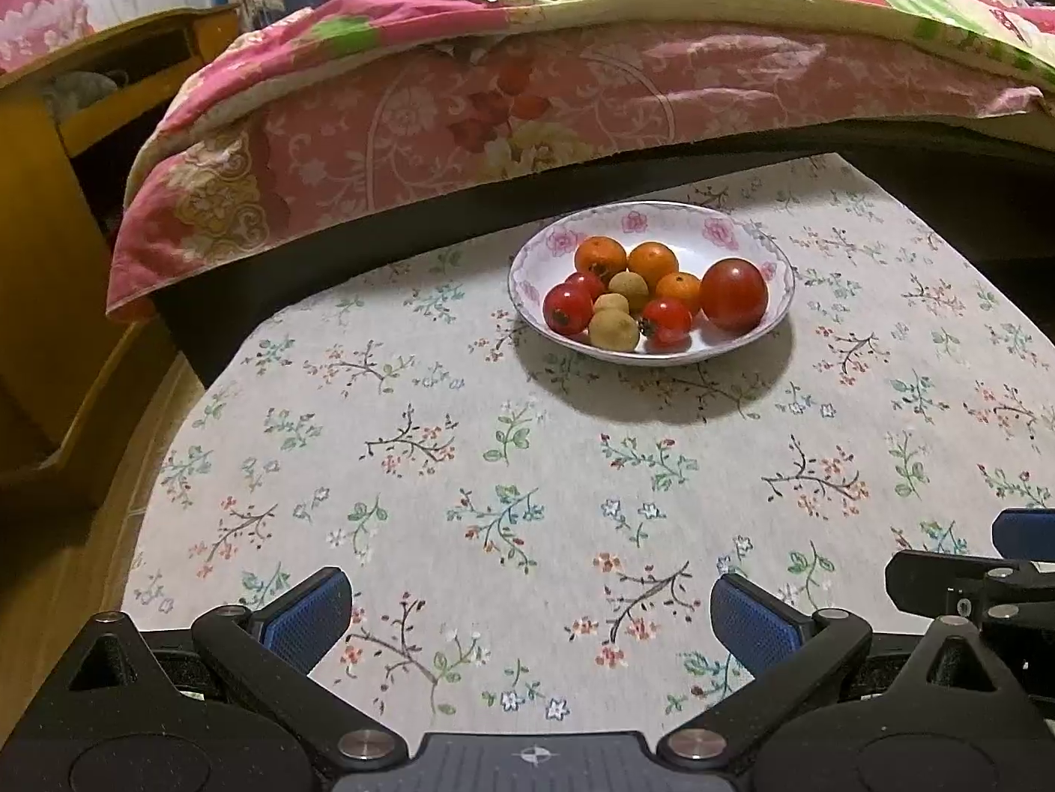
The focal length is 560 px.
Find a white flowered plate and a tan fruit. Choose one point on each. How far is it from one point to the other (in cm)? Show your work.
White flowered plate: pixel (700, 237), depth ~ 37.7 cm
Tan fruit: pixel (613, 328), depth ~ 29.9 cm
Gap across the image ~ 11.9 cm
Depth gap = 37.7 - 29.9 = 7.8 cm
Total distance = sqrt(gap across the image**2 + depth gap**2) = sqrt(11.9**2 + 7.8**2) = 14.2 cm
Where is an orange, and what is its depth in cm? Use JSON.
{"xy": [679, 285], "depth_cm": 32.1}
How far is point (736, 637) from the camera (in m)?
0.128
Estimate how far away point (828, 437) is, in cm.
27.2
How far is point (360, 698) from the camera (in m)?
0.215
